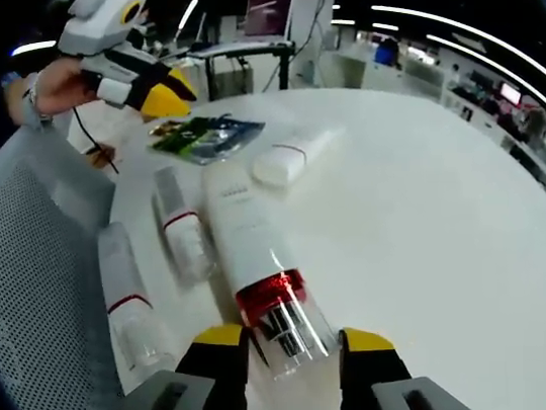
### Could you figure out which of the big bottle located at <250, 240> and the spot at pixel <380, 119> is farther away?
The spot at pixel <380, 119>.

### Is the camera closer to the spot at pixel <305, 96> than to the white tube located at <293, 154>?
Nope.

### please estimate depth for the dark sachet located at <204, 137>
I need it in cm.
29.6 cm.

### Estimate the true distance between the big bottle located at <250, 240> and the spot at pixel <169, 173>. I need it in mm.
118 mm.

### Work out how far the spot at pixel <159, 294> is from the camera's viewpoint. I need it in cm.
13.1 cm.

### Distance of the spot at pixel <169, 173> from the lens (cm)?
18.3 cm.

